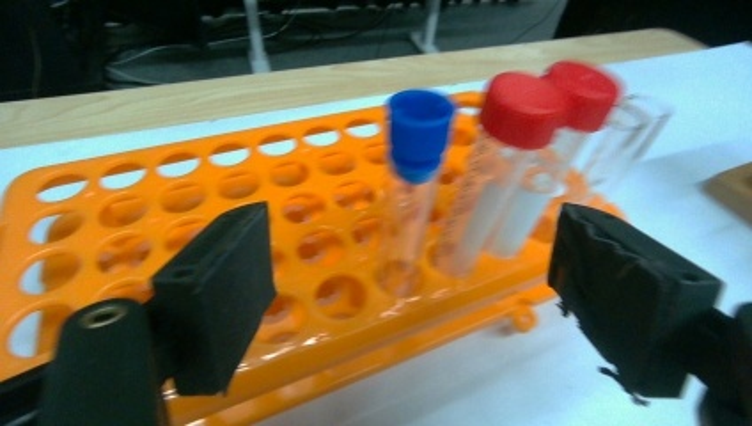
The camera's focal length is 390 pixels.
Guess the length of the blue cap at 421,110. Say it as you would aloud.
two centimetres

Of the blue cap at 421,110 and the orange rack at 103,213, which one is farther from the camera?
the orange rack

